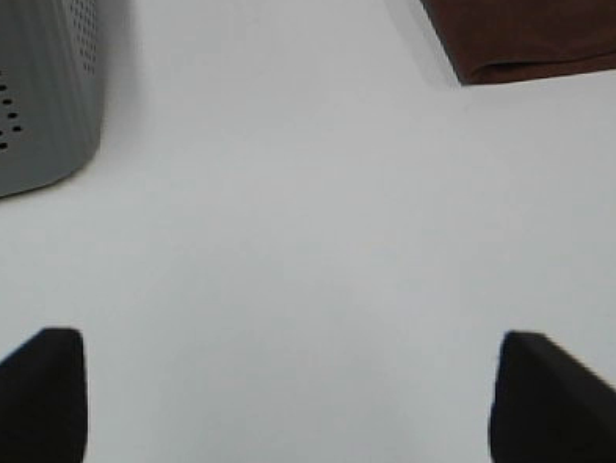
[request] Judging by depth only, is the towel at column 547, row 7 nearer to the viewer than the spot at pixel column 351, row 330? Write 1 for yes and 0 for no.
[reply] 0
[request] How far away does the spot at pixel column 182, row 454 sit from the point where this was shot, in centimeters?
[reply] 36.9
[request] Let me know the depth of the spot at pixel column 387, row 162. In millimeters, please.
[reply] 486
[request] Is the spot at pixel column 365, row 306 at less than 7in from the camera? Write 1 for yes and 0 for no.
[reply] 0
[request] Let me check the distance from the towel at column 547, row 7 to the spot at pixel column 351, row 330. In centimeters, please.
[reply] 31.1
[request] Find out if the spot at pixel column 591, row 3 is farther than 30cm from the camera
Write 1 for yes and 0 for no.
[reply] 1
